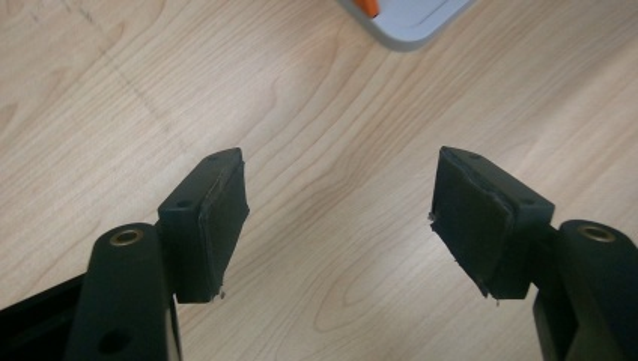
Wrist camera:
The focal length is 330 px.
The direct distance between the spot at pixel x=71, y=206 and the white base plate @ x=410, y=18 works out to 234 mm.
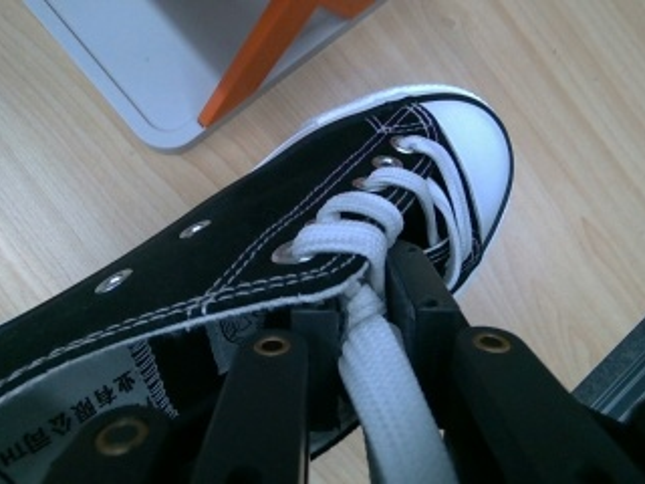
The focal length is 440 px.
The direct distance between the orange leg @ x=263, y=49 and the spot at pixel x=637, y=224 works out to 276 mm.
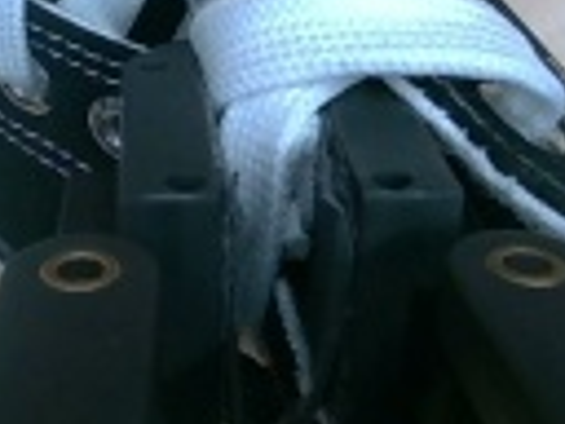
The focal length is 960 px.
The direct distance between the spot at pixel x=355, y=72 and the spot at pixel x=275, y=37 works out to 10 mm.
